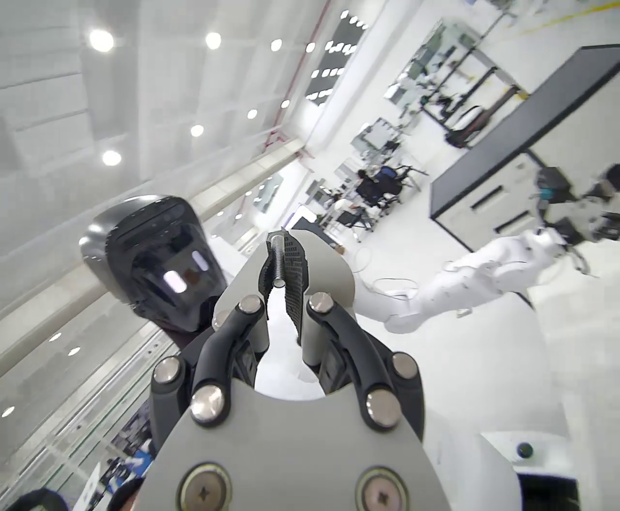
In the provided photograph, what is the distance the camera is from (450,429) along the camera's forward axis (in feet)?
1.310

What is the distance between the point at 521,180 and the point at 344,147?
6334mm

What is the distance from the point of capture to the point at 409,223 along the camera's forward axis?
3.756m

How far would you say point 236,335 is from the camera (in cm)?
7.7

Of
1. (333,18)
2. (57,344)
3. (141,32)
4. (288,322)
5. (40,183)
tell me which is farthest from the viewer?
(333,18)

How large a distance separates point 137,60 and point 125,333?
509.4 centimetres

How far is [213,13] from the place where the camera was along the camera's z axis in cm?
297.0

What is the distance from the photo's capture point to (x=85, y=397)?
4.475 m

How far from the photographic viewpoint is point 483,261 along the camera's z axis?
44.6 centimetres

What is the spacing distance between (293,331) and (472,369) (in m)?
1.431

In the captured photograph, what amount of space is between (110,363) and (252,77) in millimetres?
6558

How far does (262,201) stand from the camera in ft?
23.444

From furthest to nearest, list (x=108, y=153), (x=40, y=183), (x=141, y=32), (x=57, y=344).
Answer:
(x=57, y=344)
(x=108, y=153)
(x=40, y=183)
(x=141, y=32)

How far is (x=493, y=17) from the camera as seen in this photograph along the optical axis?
3.565 m

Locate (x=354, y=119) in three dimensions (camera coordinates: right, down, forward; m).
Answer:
(1.498, -3.393, 5.939)

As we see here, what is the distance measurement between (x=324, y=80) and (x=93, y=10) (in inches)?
200.70

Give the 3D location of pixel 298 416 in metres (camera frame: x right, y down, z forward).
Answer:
(0.000, 0.041, 0.056)

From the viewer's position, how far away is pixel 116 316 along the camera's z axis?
4665mm

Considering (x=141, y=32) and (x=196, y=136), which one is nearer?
(x=141, y=32)

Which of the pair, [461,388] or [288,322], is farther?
[461,388]

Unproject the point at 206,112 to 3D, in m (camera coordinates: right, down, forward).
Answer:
(-1.633, -2.457, 4.081)

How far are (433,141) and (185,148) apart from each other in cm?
495.4

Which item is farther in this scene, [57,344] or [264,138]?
[264,138]
